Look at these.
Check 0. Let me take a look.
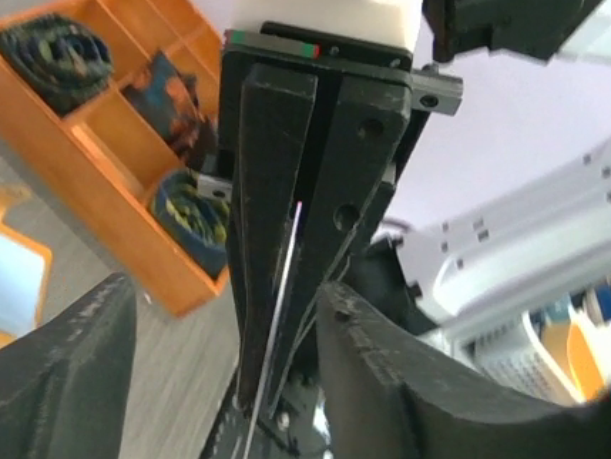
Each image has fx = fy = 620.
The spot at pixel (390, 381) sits 82mm from the camera.
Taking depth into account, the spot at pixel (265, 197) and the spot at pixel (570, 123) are 643mm apart.
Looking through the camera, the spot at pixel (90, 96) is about 442mm away.
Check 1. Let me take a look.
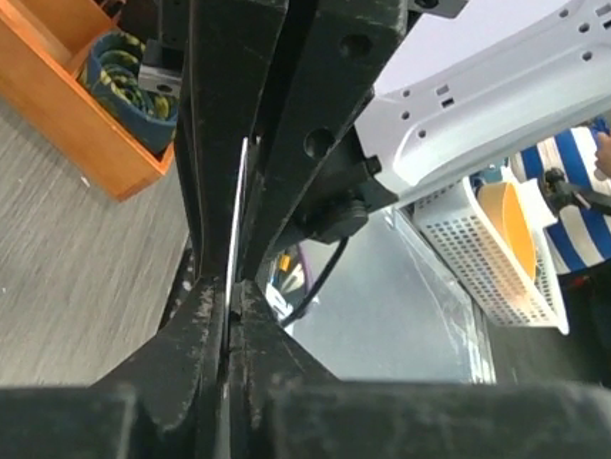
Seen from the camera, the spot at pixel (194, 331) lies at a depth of 101mm.
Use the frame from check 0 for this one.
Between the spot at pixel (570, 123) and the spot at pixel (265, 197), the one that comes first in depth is the spot at pixel (265, 197).
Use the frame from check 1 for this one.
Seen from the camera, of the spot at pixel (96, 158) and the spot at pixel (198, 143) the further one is the spot at pixel (96, 158).
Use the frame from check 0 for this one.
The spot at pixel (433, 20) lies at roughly 275mm from the camera.
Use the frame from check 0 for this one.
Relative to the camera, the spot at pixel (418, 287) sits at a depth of 489mm.
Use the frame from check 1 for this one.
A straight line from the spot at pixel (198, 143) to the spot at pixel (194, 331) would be 81mm long.
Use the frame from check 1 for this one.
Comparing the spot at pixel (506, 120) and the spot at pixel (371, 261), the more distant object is the spot at pixel (371, 261).
